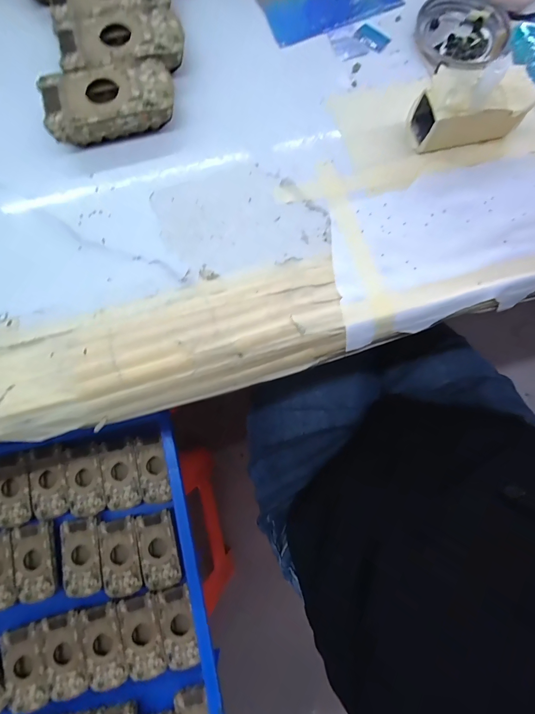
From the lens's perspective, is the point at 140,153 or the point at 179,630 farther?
the point at 179,630

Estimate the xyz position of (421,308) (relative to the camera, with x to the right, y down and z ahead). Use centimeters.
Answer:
(11.3, -3.6, 24.6)

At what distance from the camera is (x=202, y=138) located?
0.274 metres

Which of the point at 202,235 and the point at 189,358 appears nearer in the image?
the point at 189,358

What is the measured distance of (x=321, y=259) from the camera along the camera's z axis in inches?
9.94

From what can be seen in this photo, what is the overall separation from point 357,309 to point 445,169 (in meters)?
0.144

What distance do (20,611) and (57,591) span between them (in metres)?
0.051

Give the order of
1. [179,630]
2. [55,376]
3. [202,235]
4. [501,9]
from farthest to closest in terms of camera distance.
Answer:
1. [179,630]
2. [501,9]
3. [202,235]
4. [55,376]

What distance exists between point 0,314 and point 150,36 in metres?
0.244

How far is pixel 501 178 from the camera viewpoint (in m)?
0.266

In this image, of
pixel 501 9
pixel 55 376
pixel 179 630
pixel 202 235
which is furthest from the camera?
pixel 179 630

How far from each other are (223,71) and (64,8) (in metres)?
0.129

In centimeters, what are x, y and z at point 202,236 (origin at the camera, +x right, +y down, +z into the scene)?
(-4.9, -9.2, 25.7)

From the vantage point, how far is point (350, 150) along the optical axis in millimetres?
272

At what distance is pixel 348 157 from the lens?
0.886 ft

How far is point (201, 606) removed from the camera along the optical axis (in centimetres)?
40.8

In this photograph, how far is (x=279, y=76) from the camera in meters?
0.287

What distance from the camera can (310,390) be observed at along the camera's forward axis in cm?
37.1

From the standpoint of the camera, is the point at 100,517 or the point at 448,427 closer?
the point at 448,427

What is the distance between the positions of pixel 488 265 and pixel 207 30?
314 millimetres

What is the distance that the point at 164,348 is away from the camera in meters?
0.230

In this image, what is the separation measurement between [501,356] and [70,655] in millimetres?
1327

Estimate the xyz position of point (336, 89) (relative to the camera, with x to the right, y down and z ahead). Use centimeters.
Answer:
(5.9, -22.7, 28.4)
